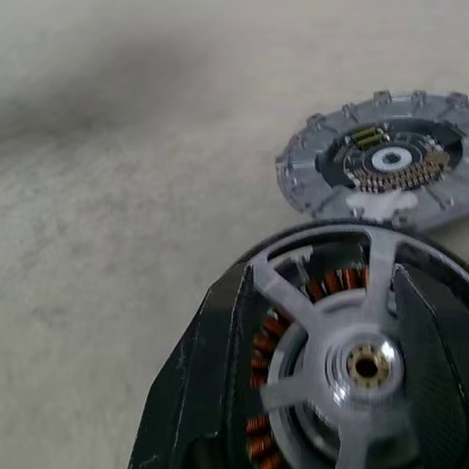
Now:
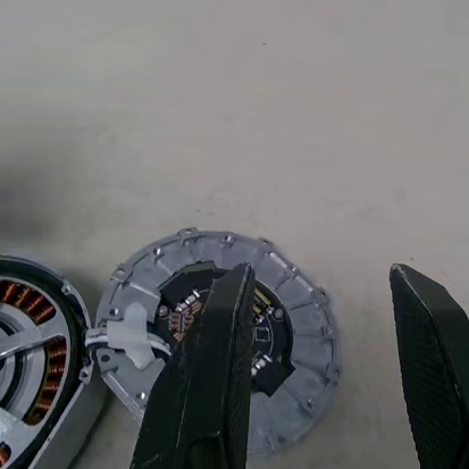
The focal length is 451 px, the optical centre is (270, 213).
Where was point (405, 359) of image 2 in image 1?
on the gripper
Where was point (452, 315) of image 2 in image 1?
on the gripper
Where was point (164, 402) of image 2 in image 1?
on the gripper
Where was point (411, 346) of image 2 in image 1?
on the gripper
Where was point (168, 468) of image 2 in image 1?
on the gripper
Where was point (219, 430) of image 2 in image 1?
on the gripper
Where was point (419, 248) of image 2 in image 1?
out of view
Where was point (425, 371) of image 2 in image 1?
on the gripper
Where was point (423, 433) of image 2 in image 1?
on the gripper
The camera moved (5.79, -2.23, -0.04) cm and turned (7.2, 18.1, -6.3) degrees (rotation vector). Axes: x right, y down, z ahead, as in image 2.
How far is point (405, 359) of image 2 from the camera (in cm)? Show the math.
In image 1: it moves with the camera, so can't triangulate
Estimated depth ≈ 8.7 cm
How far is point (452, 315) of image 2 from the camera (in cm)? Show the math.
In image 1: it moves with the camera, so can't triangulate
Estimated depth ≈ 7.6 cm
